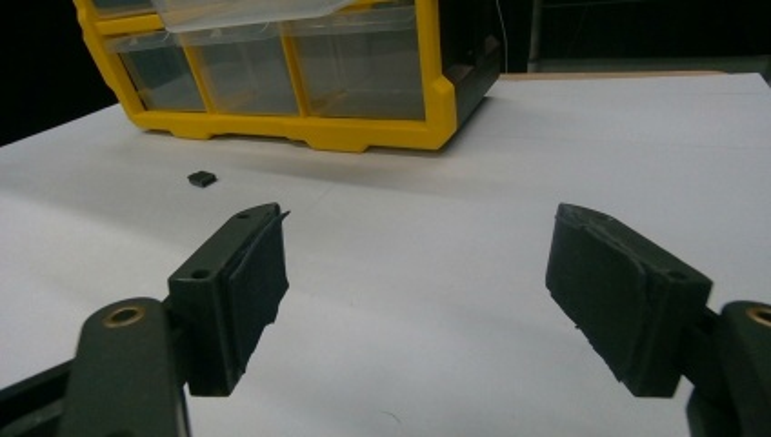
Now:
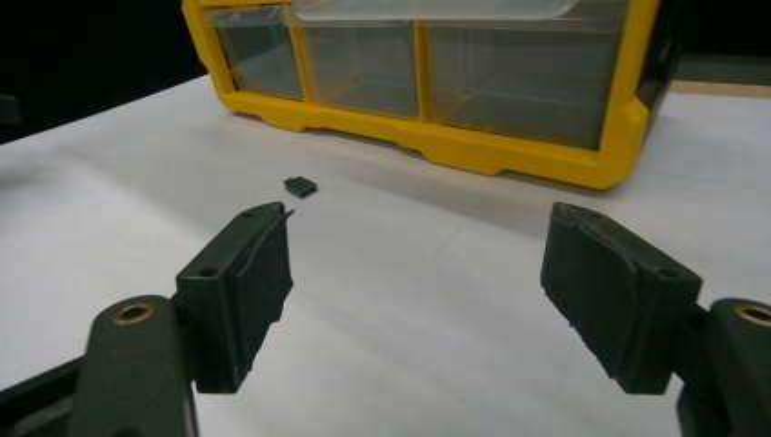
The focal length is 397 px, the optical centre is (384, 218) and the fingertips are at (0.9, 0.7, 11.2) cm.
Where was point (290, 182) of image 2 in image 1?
[193, 177]
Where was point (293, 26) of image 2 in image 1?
[186, 46]
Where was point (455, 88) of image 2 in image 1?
[332, 88]
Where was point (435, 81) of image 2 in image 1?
[310, 82]
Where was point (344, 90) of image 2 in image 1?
[243, 100]
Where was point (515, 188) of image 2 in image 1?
[378, 158]
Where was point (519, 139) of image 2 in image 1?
[376, 120]
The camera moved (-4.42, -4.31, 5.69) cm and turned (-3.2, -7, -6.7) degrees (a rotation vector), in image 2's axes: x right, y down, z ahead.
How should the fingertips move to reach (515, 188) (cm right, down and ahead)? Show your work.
In image 1: (378, 158)
Lens distortion: small
With the camera's turn undone = (378, 158) rotated by (3.2, 7, 6.7) degrees = (435, 137)
Disparity in x = 435 - 515 = -80 px
Pixels from centre = 435 - 384 = 51 px
Depth = (focal length * move right - pixels from centre * move ahead) / disparity = (397 * (-4.42) - 51 * 5.69) / (-80) = (-1754.74 - 290.19) / (-80) = -2044.93 / (-80) = 25.6 cm
Right of the camera = (x - centre x) * depth / focal length = (515 - 384) * 25.6 / 397 = 8.4 cm
Down from the camera = (y - centre y) * depth / focal length = (188 - 218) * 25.6 / 397 = -1.9 cm
Offset = (right, down, depth) - fingertips = (8.4, -1.9, 25.6) - (0.9, 0.7, 11.2) = (7.5, -2.6, 14.4) cm
Between the fingers? no
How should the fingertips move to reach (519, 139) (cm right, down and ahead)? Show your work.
In image 1: (376, 120)
Lens distortion: small
With the camera's turn undone = (376, 120) rotated by (3.2, 7, 6.7) degrees = (438, 98)
Disparity in x = 438 - 519 = -81 px
Pixels from centre = 438 - 384 = 54 px
Depth = (focal length * move right - pixels from centre * move ahead) / disparity = (397 * (-4.42) - 54 * 5.69) / (-81) = (-1754.74 - 307.26) / (-81) = -2062 / (-81) = 25.5 cm
Right of the camera = (x - centre x) * depth / focal length = (519 - 384) * 25.5 / 397 = 8.7 cm
Down from the camera = (y - centre y) * depth / focal length = (139 - 218) * 25.5 / 397 = -5.1 cm
Offset = (right, down, depth) - fingertips = (8.7, -5.1, 25.5) - (0.9, 0.7, 11.2) = (7.8, -5.8, 14.3) cm
Between the fingers? no
